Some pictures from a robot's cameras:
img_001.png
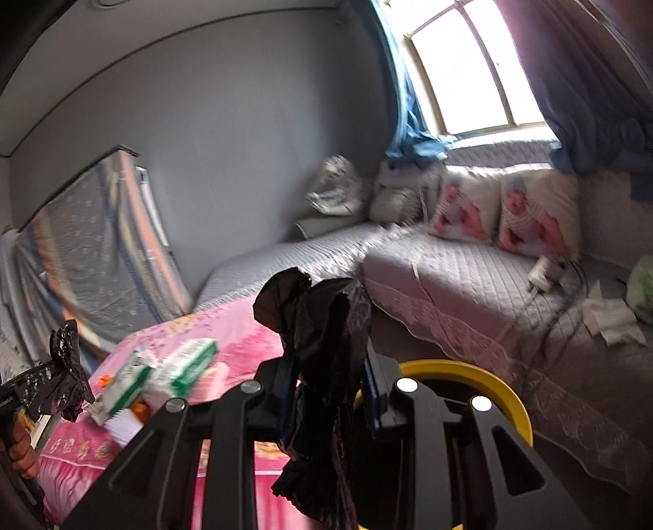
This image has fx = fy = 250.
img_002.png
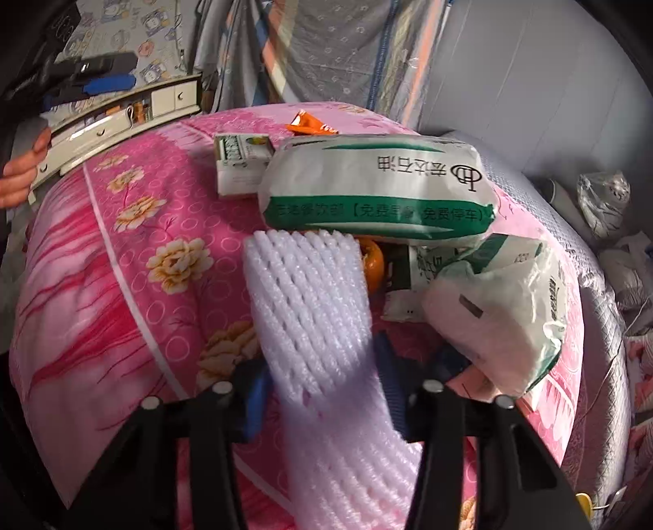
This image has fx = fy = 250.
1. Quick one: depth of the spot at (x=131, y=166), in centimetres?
About 21.6cm.
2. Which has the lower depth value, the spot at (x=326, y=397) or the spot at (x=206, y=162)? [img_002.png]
The spot at (x=326, y=397) is nearer the lens.
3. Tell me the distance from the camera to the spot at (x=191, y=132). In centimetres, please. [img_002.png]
Around 29.5cm.
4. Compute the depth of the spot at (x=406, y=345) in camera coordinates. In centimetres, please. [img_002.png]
Roughly 14.7cm from the viewpoint.
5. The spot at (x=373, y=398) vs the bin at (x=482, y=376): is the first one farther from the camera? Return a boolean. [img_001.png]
False
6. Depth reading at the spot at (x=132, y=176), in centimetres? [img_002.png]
I'd say 20.4cm.
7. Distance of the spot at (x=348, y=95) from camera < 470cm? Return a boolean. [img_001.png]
True
